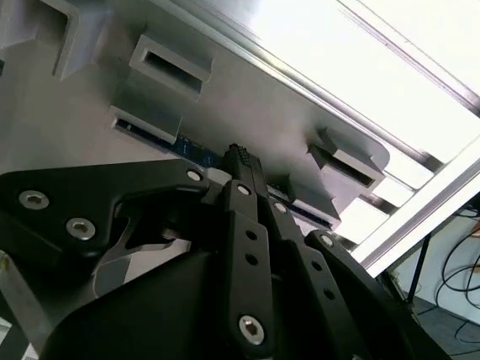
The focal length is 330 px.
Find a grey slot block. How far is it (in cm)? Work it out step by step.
Pixel: (181, 71)
Edges: (134, 49), (205, 81)
Span in pixels = √((205 − 134)² + (81 − 49)²) = 78 px
True span ≈ 3.4 cm
Distance = focal length × true span ÷ span in pixels = 330 × 3.4 ÷ 78 = 14.4 cm
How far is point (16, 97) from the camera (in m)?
0.182
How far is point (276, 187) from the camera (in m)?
0.207
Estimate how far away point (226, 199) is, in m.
0.116
